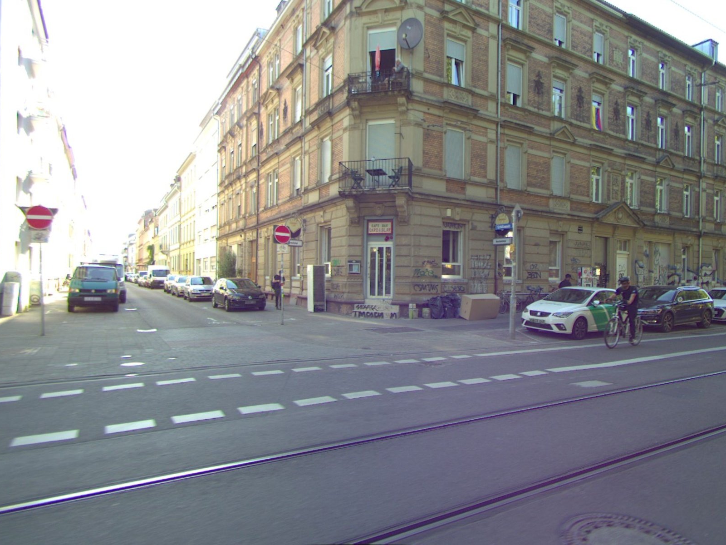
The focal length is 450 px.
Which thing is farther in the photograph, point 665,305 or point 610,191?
point 610,191

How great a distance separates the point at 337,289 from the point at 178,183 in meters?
47.3

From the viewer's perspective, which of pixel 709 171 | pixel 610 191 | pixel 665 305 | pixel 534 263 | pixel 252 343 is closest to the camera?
pixel 252 343

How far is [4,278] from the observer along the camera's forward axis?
55.1ft

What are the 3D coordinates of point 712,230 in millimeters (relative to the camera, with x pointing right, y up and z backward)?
(23300, 2707, -29940)

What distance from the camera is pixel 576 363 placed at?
323 inches

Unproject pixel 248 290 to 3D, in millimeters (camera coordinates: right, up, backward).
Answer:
(-4969, -748, -19409)

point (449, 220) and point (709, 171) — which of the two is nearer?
point (449, 220)

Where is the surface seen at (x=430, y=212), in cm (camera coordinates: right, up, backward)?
(270, 231, -1799)

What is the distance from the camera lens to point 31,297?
65.7 feet

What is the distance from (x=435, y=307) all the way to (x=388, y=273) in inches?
90.0

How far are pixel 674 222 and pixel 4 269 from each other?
35.0 m

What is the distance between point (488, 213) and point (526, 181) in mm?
3131

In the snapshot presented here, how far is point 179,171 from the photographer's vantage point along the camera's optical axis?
57.6 metres

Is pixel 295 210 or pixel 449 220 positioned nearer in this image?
pixel 449 220

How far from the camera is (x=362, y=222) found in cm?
1795

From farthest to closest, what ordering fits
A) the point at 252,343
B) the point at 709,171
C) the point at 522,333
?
the point at 709,171, the point at 522,333, the point at 252,343

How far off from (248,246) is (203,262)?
637 inches

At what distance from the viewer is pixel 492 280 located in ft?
65.1

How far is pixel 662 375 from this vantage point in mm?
7110

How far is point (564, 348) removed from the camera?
10124 millimetres

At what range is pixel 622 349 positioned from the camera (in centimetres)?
1011

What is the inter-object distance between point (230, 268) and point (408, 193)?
65.5ft
